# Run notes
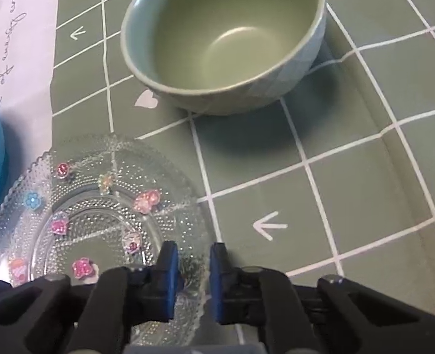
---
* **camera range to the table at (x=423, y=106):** 6 inches.
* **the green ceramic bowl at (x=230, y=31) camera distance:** 8 inches.
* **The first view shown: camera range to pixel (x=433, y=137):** 6 inches.
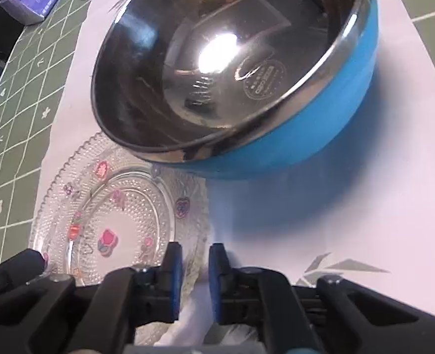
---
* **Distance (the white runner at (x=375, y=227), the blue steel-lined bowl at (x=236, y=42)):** 4 inches.
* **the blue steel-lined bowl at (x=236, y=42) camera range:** 6 inches.
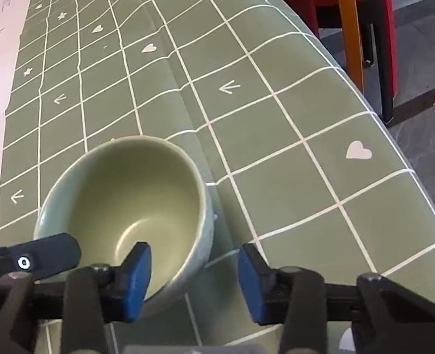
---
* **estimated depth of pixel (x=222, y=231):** 8 inches.
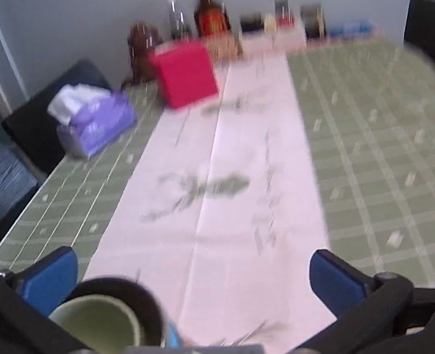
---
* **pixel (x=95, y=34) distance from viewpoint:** 44 inches.
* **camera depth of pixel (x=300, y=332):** 12 inches.
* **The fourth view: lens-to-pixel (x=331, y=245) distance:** 15 inches.
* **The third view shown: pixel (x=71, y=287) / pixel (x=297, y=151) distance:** 7 inches.
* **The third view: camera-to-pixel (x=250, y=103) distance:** 10 inches.
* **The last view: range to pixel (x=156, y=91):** 38 inches.
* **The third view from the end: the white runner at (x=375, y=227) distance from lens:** 5 inches.
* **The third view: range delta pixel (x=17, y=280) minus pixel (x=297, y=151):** -5 inches.
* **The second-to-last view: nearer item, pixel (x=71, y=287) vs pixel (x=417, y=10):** Pixel (x=71, y=287).
